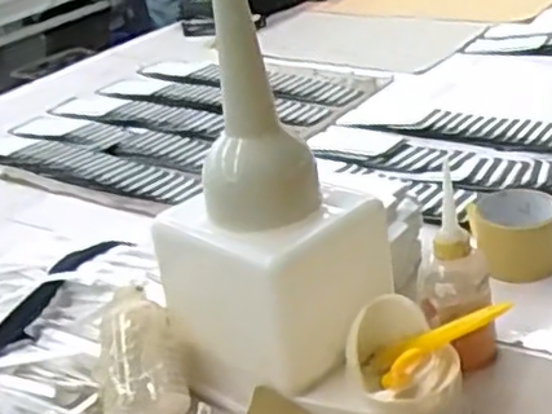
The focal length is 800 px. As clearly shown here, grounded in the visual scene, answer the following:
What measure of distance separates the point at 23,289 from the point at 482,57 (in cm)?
100.2

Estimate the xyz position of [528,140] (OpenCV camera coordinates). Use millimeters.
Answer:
(350, -92, 1083)

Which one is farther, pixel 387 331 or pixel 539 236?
pixel 539 236

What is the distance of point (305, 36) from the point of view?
172.1cm

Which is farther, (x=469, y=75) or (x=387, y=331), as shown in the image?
(x=469, y=75)

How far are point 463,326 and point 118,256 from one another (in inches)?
13.98

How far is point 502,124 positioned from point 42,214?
2.128ft

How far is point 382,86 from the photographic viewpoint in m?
1.403

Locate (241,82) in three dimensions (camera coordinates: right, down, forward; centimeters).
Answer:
(-2.5, -9.2, 59.3)

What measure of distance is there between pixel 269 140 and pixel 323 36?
114.2 centimetres

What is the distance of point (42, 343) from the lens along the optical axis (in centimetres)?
71.8

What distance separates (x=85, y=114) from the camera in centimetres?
145.9

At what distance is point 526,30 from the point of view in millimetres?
1594

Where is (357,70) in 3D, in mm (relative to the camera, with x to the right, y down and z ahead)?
(153, -257, 1495)

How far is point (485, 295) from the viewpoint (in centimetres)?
65.9

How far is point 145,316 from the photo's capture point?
67.4 centimetres

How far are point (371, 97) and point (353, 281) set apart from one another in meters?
0.776

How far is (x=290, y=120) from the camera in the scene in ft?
4.177

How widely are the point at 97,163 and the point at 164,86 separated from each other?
0.342 meters

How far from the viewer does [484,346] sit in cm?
67.7

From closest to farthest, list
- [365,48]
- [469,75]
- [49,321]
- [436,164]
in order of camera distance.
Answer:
[49,321] < [436,164] < [469,75] < [365,48]

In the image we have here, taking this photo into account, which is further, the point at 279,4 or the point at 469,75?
the point at 279,4

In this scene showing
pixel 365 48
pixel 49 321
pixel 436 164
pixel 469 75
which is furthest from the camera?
pixel 365 48
